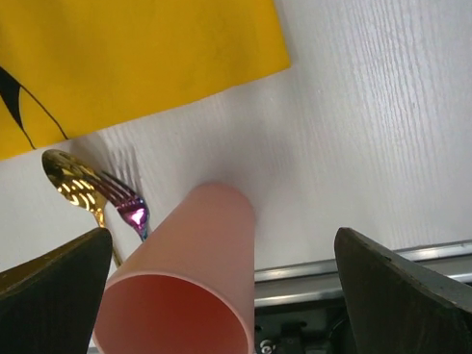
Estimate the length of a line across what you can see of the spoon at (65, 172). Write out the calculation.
True span ≈ 6.1 cm
Edge pixels: (42, 154), (104, 204)
Span in the image = √((104 - 42)² + (204 - 154)²) = 80 px
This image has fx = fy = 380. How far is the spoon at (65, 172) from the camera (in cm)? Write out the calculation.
Depth = focal length · true span / span in the image = 380 · 6.1 / 80 = 29.0 cm
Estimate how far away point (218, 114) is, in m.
0.27
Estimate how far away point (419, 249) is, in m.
0.29
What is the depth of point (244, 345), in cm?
19.9
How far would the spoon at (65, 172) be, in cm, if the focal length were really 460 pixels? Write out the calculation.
Depth = focal length · true span / span in the image = 460 · 6.1 / 80 = 35.1 cm
